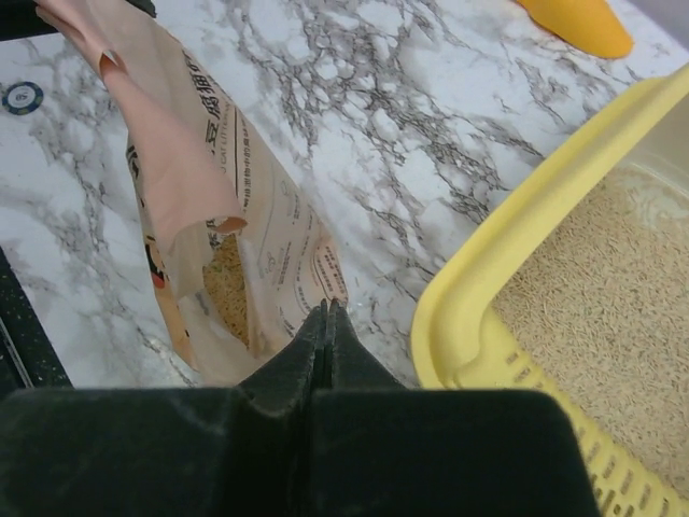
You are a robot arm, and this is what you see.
<question>What's the camera depth reading for the point at (607, 401)? In cm, please. Roughly is fine. Just the number.</question>
<answer>34</answer>
<question>What is the true 3D distance from the point at (668, 58) to the point at (262, 134)? In cm, please. Roughly is fine. Just the number.</question>
<answer>45</answer>
<question>What is the depth value of the point at (122, 358)? In cm, please. Roughly is fine. Just the number.</question>
<answer>35</answer>
